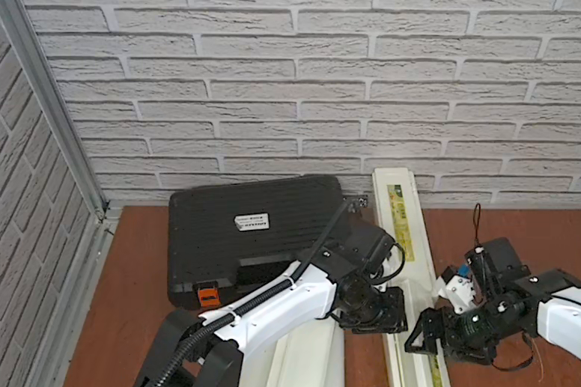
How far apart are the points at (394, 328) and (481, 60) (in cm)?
53.6
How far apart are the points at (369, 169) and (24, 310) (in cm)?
73.3
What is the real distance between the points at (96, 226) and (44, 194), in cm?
21.1
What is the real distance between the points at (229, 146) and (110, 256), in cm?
34.2
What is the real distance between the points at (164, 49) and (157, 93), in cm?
9.9
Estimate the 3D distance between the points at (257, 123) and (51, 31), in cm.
39.5
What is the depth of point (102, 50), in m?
0.986
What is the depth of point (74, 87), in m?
1.042
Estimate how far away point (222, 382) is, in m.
0.512
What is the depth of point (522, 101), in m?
1.074
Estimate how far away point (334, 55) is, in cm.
99.8
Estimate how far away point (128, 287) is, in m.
1.080
